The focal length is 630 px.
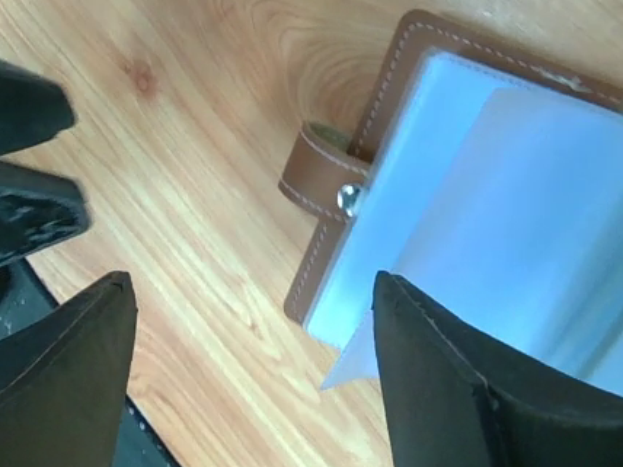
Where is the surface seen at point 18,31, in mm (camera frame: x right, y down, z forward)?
(-123, -85, 249)

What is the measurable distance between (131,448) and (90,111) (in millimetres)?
151

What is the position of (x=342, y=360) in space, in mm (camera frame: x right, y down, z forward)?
(10, 41, 206)

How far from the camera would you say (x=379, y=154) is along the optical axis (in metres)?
0.172

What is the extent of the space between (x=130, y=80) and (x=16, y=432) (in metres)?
0.178

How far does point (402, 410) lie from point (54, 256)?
0.205 meters

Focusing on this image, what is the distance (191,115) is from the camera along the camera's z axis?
22.0 cm

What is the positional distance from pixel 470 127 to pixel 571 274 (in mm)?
45

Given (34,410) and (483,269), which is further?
(483,269)

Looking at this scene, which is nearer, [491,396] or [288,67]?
[491,396]

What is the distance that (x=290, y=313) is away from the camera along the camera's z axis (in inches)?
8.60

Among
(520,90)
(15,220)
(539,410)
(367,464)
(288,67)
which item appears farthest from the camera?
(367,464)

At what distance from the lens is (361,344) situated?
19.6 cm

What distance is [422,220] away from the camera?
17.5 cm

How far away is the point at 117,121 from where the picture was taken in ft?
0.776

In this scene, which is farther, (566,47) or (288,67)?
(288,67)

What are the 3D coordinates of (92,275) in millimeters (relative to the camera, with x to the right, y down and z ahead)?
(-96, 18, 265)

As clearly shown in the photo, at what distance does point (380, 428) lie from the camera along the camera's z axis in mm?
217

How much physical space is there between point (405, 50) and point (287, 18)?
0.040 meters

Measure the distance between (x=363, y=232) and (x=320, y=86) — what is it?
5.0 cm

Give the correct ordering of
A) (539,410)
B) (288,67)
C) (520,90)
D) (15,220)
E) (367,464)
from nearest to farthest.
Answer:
(539,410) → (15,220) → (520,90) → (288,67) → (367,464)

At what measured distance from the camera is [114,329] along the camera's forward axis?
0.124 meters

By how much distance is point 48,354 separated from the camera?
90mm
